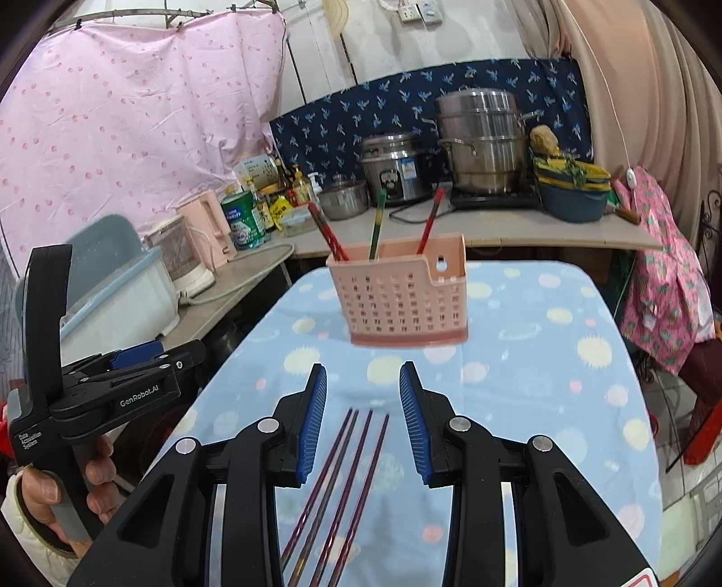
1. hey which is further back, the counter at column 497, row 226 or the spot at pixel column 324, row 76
It's the spot at pixel column 324, row 76.
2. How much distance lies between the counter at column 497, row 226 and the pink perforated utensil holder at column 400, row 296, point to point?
438 millimeters or so.
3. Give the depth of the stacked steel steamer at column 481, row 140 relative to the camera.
Its depth is about 622 millimeters.
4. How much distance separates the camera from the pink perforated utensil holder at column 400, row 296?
372 millimeters, roughly.
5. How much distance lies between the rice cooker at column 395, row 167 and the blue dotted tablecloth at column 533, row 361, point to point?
Roughly 753 millimeters in a straight line.
